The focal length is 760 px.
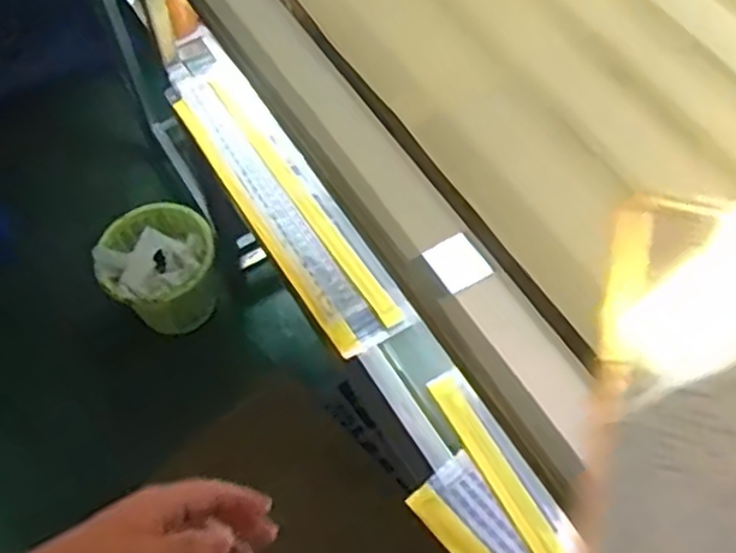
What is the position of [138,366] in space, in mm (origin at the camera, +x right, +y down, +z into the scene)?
(-541, 212, 1784)

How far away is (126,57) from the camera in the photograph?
156.9 cm

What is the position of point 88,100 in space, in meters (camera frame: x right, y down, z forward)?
(-0.618, -0.389, 1.670)

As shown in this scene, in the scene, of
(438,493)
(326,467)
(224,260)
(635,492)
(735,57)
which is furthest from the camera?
(224,260)

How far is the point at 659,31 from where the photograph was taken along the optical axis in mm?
759

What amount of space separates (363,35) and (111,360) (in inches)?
51.18

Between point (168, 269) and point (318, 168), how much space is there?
2.435ft

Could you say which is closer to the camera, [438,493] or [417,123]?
[417,123]

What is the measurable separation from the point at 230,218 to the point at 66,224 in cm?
44.3

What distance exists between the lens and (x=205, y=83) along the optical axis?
1142 mm

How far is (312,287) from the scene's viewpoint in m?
1.00

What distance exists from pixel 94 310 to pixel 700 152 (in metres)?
1.41

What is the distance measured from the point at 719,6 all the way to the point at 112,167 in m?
1.41

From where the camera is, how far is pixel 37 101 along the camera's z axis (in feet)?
5.43

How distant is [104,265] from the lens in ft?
5.07

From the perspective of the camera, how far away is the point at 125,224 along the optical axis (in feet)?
5.11

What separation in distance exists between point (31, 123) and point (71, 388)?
609mm

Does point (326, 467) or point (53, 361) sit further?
point (53, 361)

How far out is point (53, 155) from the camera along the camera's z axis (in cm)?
174.1

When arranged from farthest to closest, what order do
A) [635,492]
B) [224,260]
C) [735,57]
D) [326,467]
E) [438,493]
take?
[224,260], [326,467], [438,493], [735,57], [635,492]

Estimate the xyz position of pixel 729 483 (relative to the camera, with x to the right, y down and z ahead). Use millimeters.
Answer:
(187, 107, 390)

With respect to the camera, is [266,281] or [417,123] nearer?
[417,123]

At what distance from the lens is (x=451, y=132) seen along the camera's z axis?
75.3 cm
